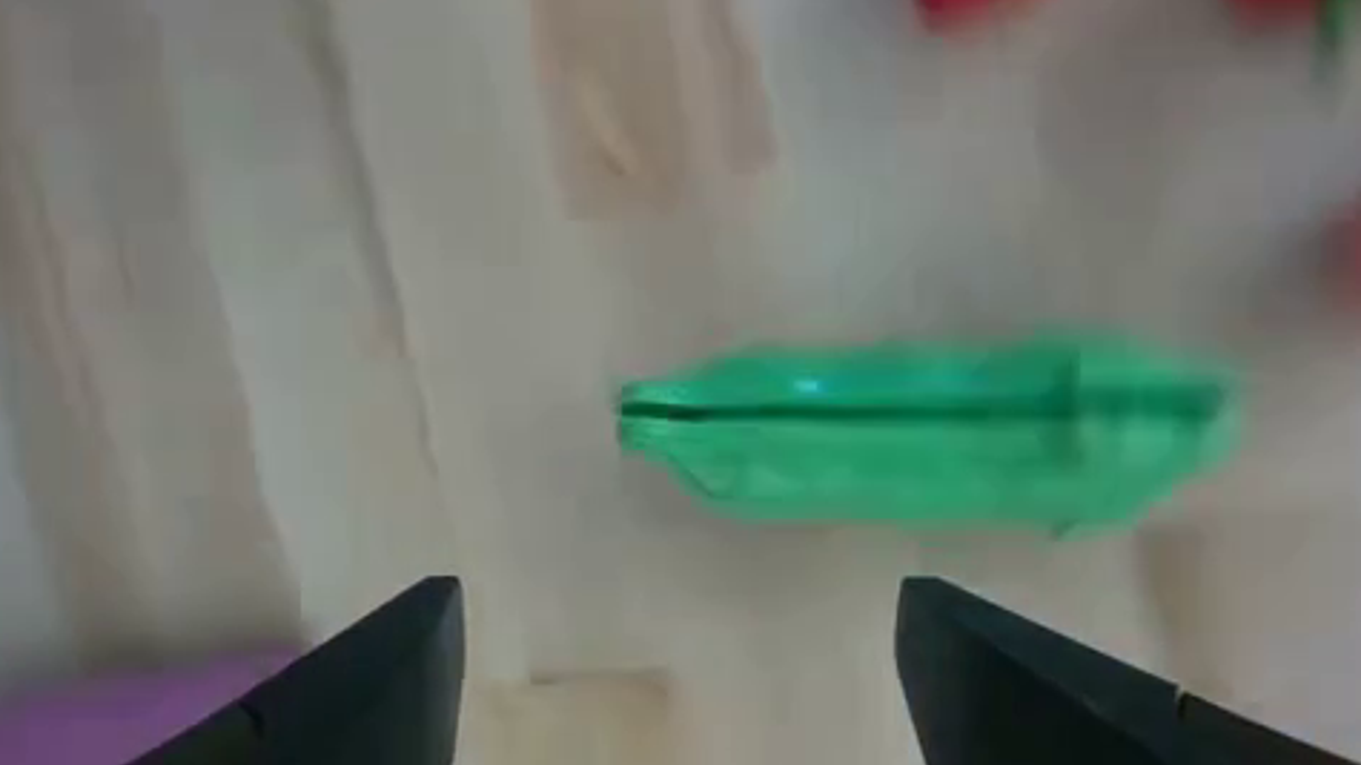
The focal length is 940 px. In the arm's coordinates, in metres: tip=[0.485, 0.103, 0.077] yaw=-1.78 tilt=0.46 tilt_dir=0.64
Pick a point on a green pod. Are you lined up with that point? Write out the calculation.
Green pod: at (924, 436)
Going straight down, the gripper lands at: (814, 536)
Offset right in the image ~ 0.020 m
Offset up in the image ~ 0.020 m
Image right, in the arm's axes = (cos(yaw), sin(yaw)) = (cos(-1.78), sin(-1.78)) = (-0.208, -0.978)
Image up, in the arm's axes = (-sin(yaw), cos(yaw)) = (0.978, -0.208)
Move = offset right * image right + offset up * image up = 0.020 * (-0.208, -0.978) + 0.020 * (0.978, -0.208) = (0.015, -0.024) m
Target = tip + move = (0.485, 0.103) + (0.015, -0.024) = (0.500, 0.079) m
Length of the move = sqrt(0.015**2 + (-0.024)**2) = 0.028 m
Lined up (within 0.02 m)? 0.028 >= 0.02, so no
